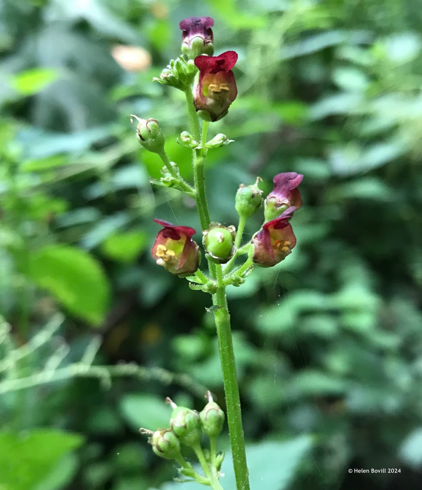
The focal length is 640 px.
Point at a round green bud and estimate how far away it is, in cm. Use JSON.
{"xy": [212, 418], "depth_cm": 10.3}
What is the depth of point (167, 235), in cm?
9.5
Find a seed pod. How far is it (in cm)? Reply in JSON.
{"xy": [186, 424], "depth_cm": 10.3}
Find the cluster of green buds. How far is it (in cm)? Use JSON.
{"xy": [191, 438], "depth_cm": 10.3}
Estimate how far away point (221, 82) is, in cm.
9.5
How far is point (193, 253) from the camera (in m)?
0.10
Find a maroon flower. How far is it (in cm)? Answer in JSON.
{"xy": [216, 84], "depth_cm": 9.5}
